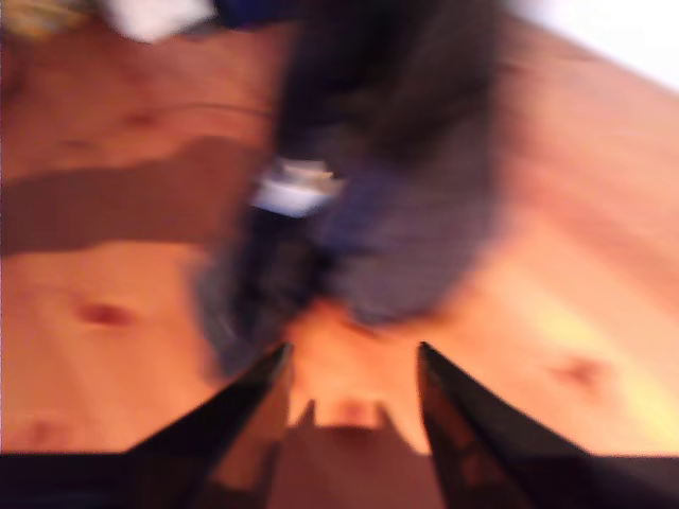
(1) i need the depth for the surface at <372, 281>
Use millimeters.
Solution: Close to 350 mm.
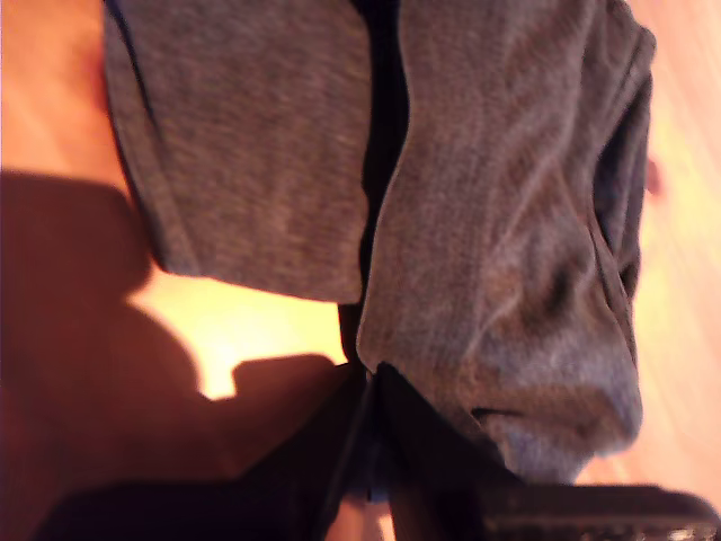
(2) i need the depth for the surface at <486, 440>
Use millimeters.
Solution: Close to 141 mm.
